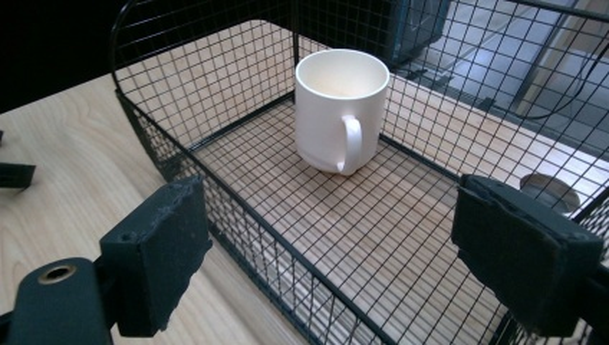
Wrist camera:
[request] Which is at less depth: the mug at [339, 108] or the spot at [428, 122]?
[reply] The mug at [339, 108].
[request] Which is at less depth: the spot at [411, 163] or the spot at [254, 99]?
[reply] The spot at [411, 163].
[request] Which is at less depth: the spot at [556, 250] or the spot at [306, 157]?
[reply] The spot at [556, 250].
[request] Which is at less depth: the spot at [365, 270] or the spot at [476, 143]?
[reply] The spot at [365, 270].
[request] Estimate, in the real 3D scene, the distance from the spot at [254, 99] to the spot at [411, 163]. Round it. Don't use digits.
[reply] Twenty-two centimetres.
